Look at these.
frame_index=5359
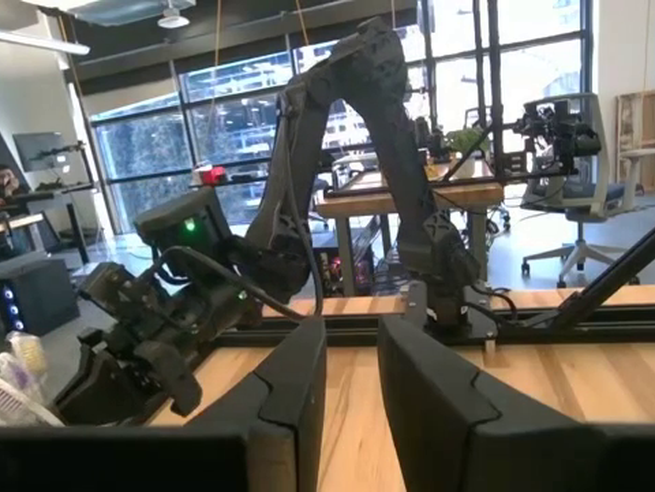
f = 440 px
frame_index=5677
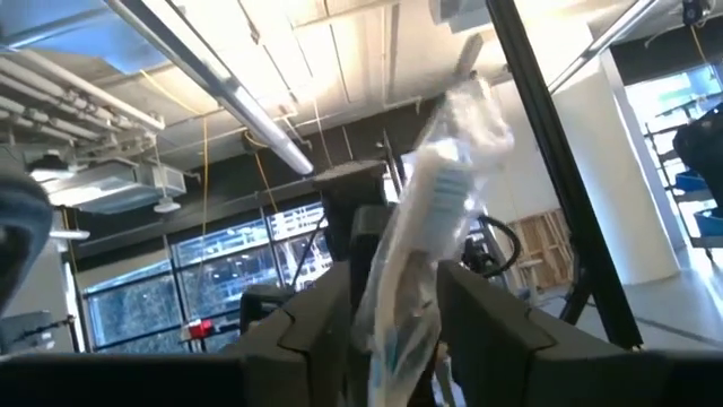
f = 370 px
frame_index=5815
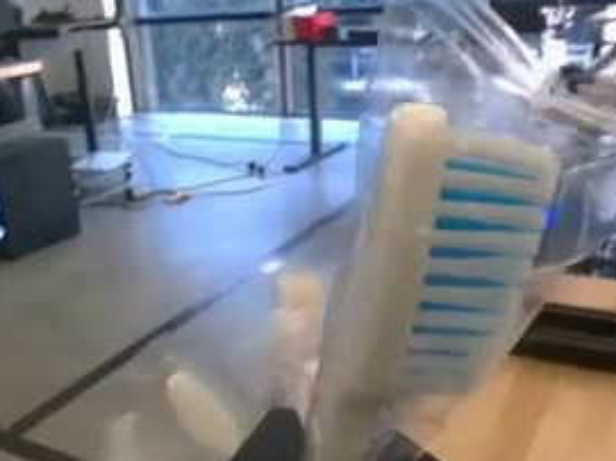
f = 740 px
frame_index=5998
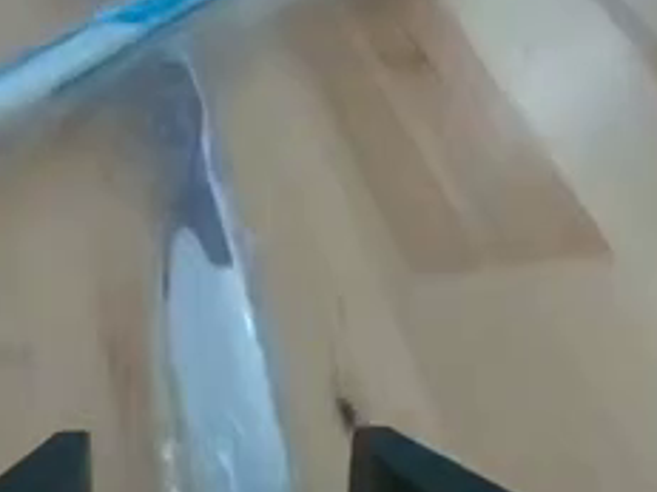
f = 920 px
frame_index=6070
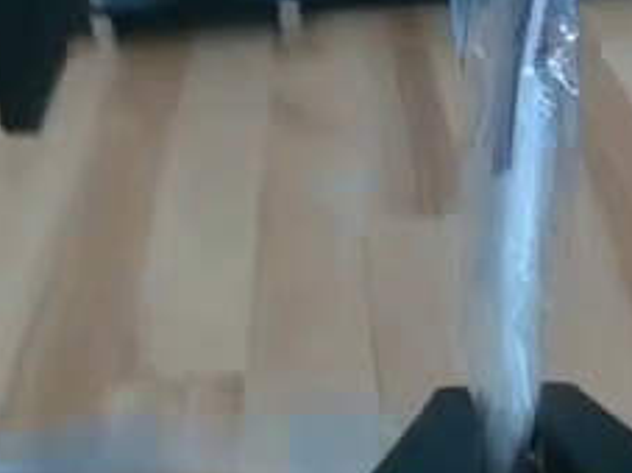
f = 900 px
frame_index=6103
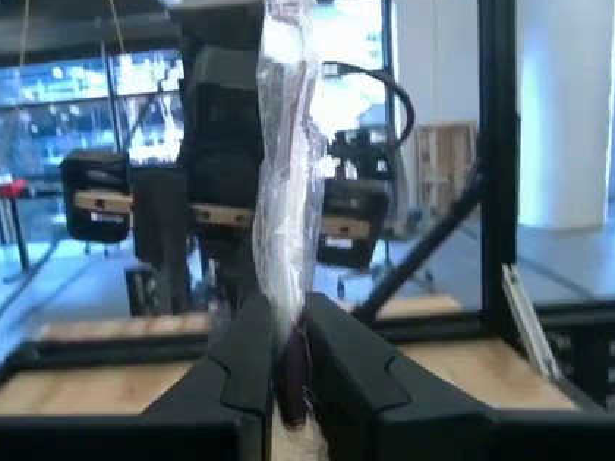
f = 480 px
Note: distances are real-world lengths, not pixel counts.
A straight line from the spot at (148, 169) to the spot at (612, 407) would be 78 centimeters long.
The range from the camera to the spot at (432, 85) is 430 centimeters.
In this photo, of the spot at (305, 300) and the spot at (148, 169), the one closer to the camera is the spot at (305, 300).
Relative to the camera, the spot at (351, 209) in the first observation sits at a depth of 183 centimeters.
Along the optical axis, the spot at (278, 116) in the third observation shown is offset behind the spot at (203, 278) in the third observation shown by 196 centimeters.
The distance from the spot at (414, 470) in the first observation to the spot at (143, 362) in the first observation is 30 centimeters.
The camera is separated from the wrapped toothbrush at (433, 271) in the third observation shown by 8 centimeters.
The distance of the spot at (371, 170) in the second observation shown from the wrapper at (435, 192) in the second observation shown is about 19 centimeters.
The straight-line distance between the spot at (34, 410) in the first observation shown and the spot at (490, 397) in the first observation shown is 32 centimeters.
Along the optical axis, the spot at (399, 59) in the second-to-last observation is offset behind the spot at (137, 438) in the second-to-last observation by 19 centimeters.
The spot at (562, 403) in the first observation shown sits 46 centimeters from the camera.
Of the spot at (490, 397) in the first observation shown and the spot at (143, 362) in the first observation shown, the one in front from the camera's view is the spot at (490, 397) in the first observation shown.
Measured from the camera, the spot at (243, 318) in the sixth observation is 9 centimeters away.
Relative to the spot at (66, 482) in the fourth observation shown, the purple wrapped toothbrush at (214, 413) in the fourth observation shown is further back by 5 centimeters.
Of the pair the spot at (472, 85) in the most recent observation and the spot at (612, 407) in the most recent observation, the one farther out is the spot at (472, 85) in the most recent observation.
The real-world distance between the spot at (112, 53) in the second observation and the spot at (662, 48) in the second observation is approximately 567 centimeters.
